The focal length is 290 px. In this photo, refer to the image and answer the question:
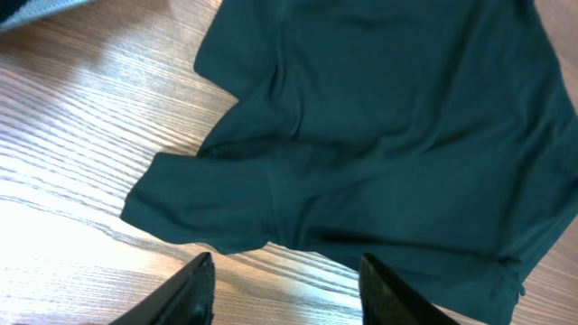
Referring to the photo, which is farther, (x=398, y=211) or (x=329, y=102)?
(x=398, y=211)

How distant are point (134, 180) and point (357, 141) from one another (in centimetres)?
23.5

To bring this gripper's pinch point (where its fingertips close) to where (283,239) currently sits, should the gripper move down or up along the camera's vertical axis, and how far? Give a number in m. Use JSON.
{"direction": "down", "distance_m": 0.052}

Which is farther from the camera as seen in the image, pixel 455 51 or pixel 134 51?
pixel 455 51

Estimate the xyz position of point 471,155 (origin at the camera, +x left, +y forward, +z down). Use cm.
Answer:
(-23.7, 37.9, -1.0)

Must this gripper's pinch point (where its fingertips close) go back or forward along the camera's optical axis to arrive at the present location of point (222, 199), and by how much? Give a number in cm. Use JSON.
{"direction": "forward", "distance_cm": 19.8}

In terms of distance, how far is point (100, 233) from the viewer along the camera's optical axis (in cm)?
28.0

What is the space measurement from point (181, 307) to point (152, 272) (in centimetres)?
27.1

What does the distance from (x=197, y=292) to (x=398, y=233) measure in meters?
0.341

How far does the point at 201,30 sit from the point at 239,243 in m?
0.213

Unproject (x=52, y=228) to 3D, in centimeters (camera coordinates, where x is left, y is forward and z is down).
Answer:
(21.9, 26.8, 6.1)

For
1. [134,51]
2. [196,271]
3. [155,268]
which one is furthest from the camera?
[155,268]

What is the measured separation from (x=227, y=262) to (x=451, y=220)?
295mm

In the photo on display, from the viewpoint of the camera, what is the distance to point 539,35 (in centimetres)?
36.9

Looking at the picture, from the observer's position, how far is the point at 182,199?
27.9 cm

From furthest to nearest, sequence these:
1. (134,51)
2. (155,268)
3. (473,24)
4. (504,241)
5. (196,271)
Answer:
(504,241), (473,24), (155,268), (134,51), (196,271)

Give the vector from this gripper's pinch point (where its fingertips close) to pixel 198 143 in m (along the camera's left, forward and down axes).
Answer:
(0.089, 0.193, -0.053)

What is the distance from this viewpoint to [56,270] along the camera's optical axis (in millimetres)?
275

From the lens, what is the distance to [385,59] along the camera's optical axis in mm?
322

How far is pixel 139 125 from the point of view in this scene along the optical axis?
0.890 feet

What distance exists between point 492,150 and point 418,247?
0.163 metres

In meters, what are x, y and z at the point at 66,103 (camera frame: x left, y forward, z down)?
(0.195, 0.253, -0.052)

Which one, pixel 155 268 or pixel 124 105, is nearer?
pixel 124 105

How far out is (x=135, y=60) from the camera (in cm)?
26.1

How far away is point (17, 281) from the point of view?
0.269 metres

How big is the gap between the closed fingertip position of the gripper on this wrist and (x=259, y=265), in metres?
0.251

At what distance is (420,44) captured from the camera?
0.329 m
